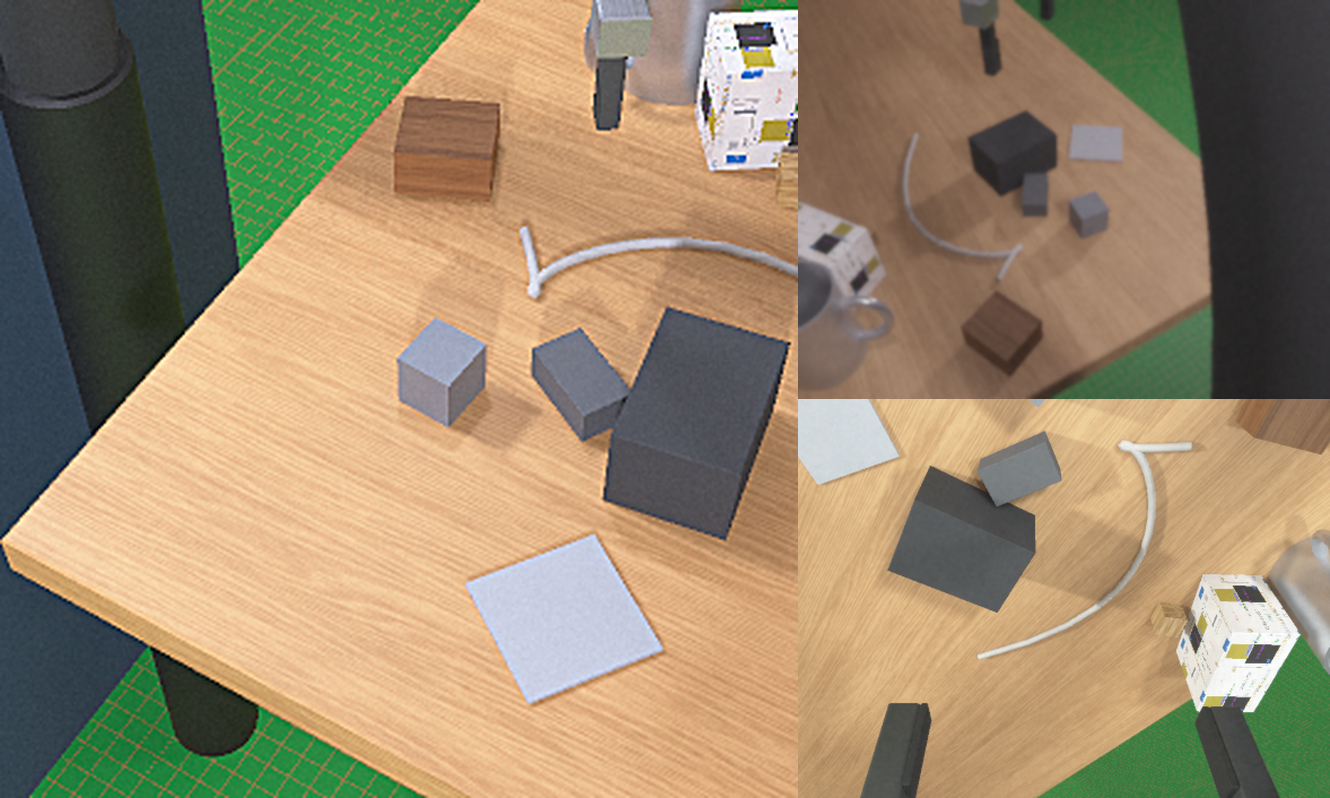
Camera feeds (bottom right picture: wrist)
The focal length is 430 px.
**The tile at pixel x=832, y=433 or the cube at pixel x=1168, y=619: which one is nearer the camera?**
The tile.

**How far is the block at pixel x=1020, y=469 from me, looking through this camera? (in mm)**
Around 298 millimeters.

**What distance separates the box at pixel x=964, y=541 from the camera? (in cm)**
Around 29.4 centimeters.

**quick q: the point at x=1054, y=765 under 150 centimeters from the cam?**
Yes.

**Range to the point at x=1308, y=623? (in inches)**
Around 13.6 inches.

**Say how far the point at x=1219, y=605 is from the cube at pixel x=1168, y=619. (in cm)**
Around 5.0 centimeters.

